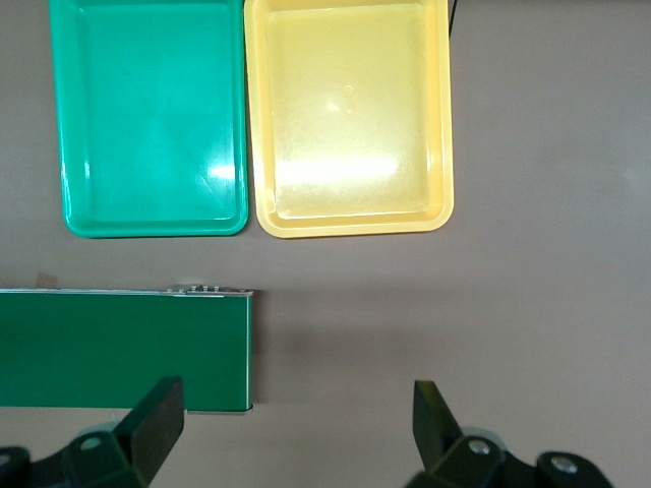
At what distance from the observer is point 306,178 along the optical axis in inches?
21.68

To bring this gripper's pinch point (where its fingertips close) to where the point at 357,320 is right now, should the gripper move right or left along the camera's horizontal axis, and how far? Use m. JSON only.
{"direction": "right", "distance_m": 0.053}

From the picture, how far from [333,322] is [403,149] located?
26.3cm

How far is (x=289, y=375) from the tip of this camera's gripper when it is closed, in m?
0.427

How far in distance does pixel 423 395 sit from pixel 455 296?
0.453 meters

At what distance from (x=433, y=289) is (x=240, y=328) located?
0.272 m

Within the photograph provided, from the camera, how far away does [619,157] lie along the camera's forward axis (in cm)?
54.7

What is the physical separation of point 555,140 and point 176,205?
1.771ft

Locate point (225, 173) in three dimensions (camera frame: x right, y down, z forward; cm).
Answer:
(-14.3, -10.1, 54.9)

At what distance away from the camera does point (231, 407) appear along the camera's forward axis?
503 millimetres

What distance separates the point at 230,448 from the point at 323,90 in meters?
0.533

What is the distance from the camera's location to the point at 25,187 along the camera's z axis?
1.810ft

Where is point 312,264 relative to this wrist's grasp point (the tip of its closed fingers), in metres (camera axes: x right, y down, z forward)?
(-0.011, -0.033, 0.394)

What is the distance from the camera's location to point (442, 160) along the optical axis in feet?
1.730

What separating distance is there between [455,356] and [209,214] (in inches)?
15.99

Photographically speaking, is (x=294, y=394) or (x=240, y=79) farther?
(x=294, y=394)

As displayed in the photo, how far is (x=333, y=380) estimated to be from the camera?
0.568 meters

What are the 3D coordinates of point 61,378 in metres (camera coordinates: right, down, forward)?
(-0.340, 0.170, 0.498)

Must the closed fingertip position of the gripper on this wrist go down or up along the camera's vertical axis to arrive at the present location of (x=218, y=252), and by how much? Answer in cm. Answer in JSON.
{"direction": "up", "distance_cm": 5.0}

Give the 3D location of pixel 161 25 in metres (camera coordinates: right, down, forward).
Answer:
(-0.230, -0.303, 0.537)

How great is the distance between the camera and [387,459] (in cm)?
57.6

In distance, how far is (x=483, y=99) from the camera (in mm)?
542

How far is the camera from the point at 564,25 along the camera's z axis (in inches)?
21.08
